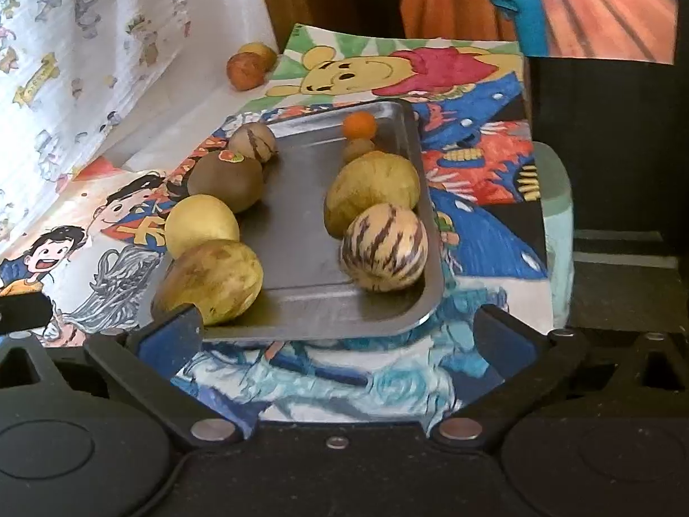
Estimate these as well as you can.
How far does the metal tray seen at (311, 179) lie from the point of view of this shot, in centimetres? 37.3
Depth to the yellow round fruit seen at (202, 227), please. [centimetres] 27.5
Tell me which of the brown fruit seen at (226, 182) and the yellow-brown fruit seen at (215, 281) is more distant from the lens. brown fruit
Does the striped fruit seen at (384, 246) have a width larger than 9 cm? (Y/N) N.
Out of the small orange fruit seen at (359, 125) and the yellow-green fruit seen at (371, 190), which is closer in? yellow-green fruit
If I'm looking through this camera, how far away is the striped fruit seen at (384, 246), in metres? 0.218
